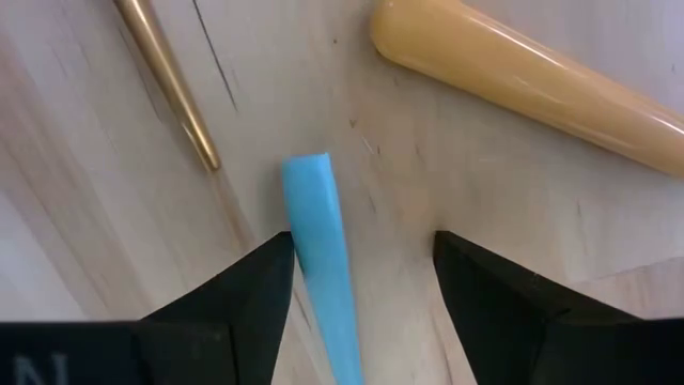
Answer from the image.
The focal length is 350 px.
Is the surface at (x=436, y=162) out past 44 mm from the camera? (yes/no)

yes

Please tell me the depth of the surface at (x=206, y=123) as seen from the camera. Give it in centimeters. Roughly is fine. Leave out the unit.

10

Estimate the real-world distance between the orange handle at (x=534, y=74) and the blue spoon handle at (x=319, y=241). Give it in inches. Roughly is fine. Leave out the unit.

3

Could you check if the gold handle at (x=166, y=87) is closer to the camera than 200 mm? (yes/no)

yes

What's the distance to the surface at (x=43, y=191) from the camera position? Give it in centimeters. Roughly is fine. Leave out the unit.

11

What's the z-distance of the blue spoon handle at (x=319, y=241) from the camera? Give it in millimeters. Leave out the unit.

97

